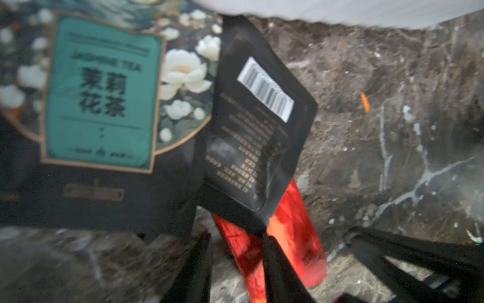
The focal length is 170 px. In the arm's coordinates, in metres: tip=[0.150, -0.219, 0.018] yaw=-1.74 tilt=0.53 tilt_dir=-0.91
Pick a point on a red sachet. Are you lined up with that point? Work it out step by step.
Red sachet: pixel (293, 236)
Going straight down, the gripper lands at: (238, 243)
Error right in the image ≈ 0.029 m
Error up in the image ≈ 0.003 m
Image right, in the arm's axes = (cos(yaw), sin(yaw)) = (cos(-1.74), sin(-1.74)) = (-0.168, -0.986)
Image up, in the arm's axes = (-sin(yaw), cos(yaw)) = (0.986, -0.168)
Move = error right × image right + error up × image up = 0.029 × (-0.168, -0.986) + 0.003 × (0.986, -0.168) = (-0.002, -0.029) m
Goal = tip + move = (0.150, -0.219) + (-0.002, -0.029) = (0.148, -0.248) m
Distance to move = √((-0.002)² + (-0.029)²) = 0.029 m
Lined up (within 0.02 m)? 0.029 ≥ 0.02, so no
